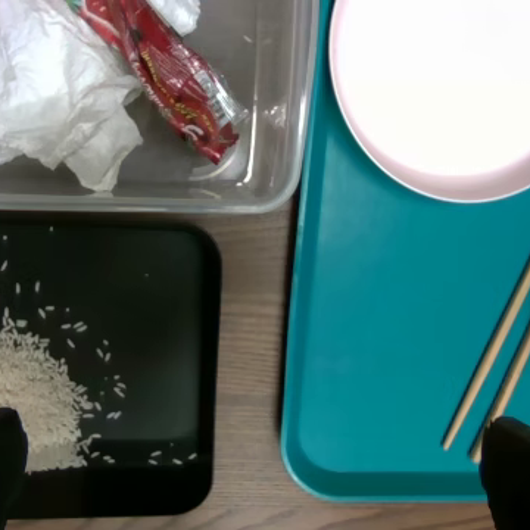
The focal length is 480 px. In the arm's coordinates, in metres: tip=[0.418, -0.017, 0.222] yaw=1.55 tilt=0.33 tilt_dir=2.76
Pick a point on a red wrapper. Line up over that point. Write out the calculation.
Red wrapper: pixel (190, 96)
Spot straight below the gripper: (213, 269)
Error right in the picture ≈ -0.013 m
Error up in the picture ≈ 0.104 m
Picture right, in the arm's axes = (cos(yaw), sin(yaw)) = (cos(1.55), sin(1.55)) = (0.021, 1.000)
Picture up, in the arm's axes = (-sin(yaw), cos(yaw)) = (-1.000, 0.021)
Move = error right × picture right + error up × picture up = -0.013 × (0.021, 1.000) + 0.104 × (-1.000, 0.021) = (-0.104, -0.011) m
Goal = tip + move = (0.418, -0.017) + (-0.104, -0.011) = (0.314, -0.028) m
Distance to move = √((-0.104)² + (-0.011)²) = 0.105 m
Lined up already (within 0.02 m)? 0.105 ≥ 0.02, so no
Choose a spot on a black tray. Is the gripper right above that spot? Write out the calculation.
Black tray: pixel (134, 274)
Spot straight below the gripper: (213, 269)
Error right in the picture ≈ -0.051 m
Error up in the picture ≈ -0.003 m
Picture right, in the arm's axes = (cos(yaw), sin(yaw)) = (cos(1.55), sin(1.55)) = (0.021, 1.000)
Picture up, in the arm's axes = (-sin(yaw), cos(yaw)) = (-1.000, 0.021)
Move = error right × picture right + error up × picture up = -0.051 × (0.021, 1.000) + (-0.003) × (-1.000, 0.021) = (0.002, -0.051) m
Goal = tip + move = (0.418, -0.017) + (0.002, -0.051) = (0.420, -0.068) m
Distance to move = √(0.002² + (-0.051)²) = 0.051 m
Lined up (within 0.02 m)? 0.051 ≥ 0.02, so no
